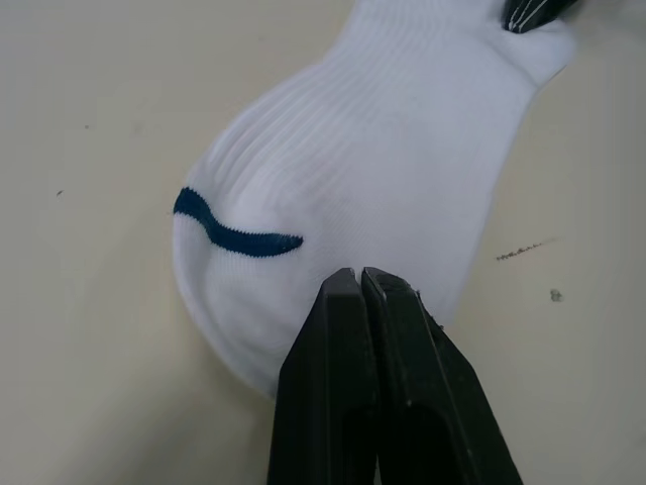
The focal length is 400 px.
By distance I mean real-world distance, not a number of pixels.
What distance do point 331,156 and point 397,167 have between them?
2.0cm

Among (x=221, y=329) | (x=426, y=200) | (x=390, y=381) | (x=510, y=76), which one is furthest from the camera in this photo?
(x=510, y=76)

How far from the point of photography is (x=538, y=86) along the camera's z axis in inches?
6.40

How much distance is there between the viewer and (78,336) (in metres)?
0.102

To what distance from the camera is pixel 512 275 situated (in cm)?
11.6

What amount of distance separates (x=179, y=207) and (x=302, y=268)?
3.5 cm

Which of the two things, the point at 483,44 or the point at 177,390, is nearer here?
the point at 177,390

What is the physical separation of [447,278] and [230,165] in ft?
0.219

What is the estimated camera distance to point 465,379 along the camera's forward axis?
0.062 m

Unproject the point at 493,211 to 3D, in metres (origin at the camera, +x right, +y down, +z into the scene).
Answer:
(0.052, -0.008, 0.124)

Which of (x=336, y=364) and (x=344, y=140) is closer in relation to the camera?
(x=336, y=364)

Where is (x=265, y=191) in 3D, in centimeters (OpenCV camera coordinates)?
(-1.6, -1.2, 10.6)

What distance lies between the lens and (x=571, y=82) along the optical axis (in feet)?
0.563

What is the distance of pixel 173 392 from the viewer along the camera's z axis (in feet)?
0.307

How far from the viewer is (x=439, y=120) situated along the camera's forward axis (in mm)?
133

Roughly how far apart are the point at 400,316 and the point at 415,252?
0.139ft

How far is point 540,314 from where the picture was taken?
4.38 inches

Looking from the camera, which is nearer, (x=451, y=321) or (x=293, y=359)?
(x=293, y=359)

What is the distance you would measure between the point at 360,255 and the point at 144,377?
6.1 cm

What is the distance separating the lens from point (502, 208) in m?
0.126

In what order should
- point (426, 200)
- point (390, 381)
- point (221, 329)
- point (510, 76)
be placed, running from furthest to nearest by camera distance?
1. point (510, 76)
2. point (426, 200)
3. point (221, 329)
4. point (390, 381)

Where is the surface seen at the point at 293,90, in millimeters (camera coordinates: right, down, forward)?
(-11, -48, 129)

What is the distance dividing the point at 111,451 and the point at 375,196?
0.299 ft
